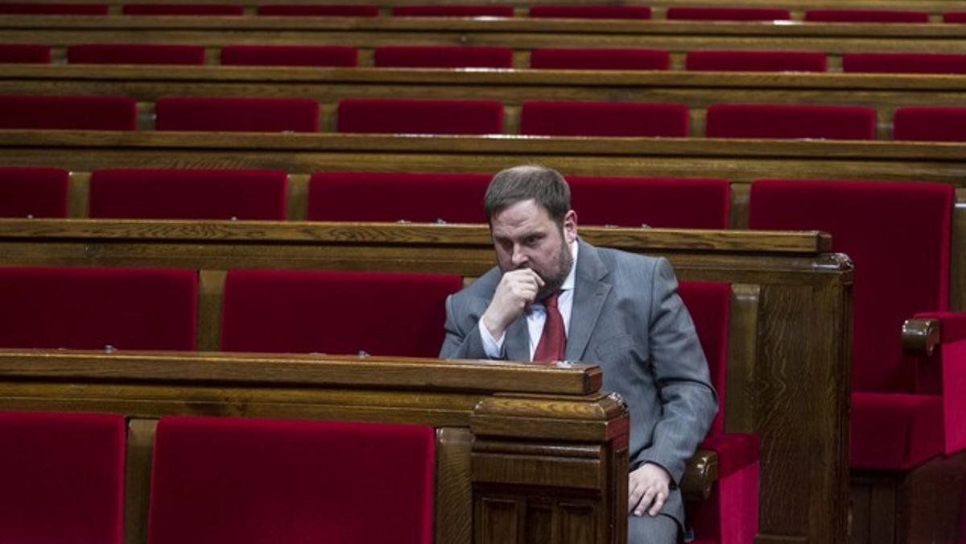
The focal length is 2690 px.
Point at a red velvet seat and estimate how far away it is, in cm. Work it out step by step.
Pixel: (291, 481)
Edges: (151, 481), (431, 483)
Span in the image = sqrt((431 - 151)^2 + (483 - 481)^2) = 280 px
Real span: about 46.5 cm
Distance from the camera = focal length * real span / span in the image = 2690 * 46.5 / 280 = 446.7 cm
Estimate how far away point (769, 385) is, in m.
5.58
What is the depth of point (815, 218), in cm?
634.8
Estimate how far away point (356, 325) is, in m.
5.79
